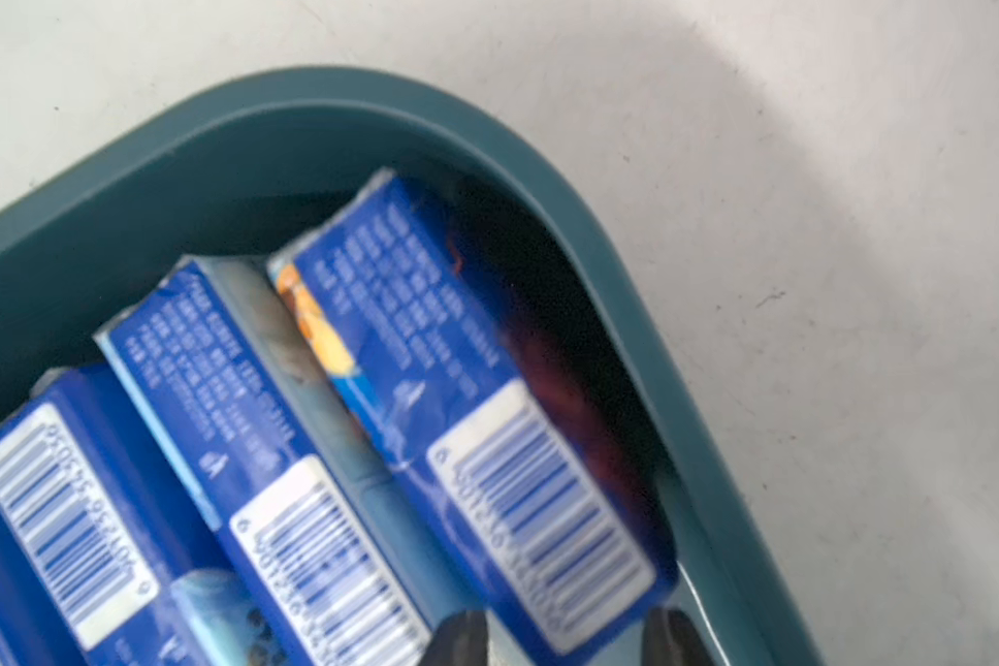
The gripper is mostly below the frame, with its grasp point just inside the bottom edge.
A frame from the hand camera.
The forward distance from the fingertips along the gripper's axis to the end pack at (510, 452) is 2 cm.
